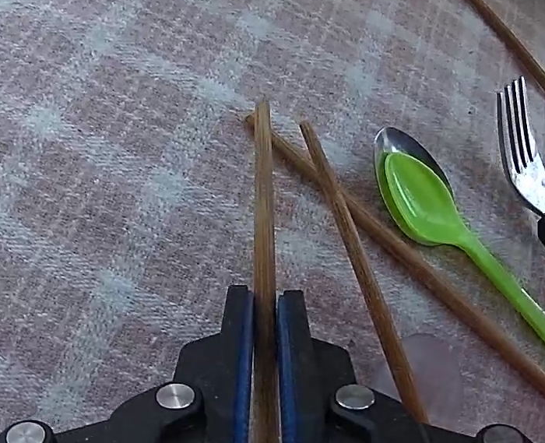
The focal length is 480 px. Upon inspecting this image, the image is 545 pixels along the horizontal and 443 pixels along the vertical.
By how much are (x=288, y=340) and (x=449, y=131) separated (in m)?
0.14

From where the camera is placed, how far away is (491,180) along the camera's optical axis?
0.20m

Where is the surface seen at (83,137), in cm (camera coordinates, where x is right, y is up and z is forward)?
(-6.4, 2.8, 15.3)

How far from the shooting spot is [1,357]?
5.02 inches

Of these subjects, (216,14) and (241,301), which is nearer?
(241,301)

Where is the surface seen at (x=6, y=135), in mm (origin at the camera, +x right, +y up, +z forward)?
(-91, 28, 145)

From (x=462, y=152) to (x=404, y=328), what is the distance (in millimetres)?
83

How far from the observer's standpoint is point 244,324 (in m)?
0.11

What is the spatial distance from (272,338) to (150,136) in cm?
8.4

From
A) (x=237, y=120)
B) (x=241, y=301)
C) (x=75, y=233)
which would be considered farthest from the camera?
(x=237, y=120)

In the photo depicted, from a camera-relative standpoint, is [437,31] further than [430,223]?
Yes

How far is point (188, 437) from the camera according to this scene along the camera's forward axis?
75 mm

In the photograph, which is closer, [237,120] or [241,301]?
[241,301]

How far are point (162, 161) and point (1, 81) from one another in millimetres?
68

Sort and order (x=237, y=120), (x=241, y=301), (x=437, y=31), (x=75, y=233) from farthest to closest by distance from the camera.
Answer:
(x=437, y=31) → (x=237, y=120) → (x=75, y=233) → (x=241, y=301)

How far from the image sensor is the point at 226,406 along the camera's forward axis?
0.08 metres

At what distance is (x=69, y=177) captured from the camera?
0.486ft

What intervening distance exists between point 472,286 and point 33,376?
0.16 m

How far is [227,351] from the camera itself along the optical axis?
0.10 m

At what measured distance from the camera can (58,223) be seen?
0.14m

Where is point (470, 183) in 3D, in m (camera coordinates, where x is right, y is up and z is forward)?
(0.086, 0.015, 0.195)

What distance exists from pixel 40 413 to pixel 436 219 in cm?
15.4

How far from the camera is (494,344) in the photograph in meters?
0.17
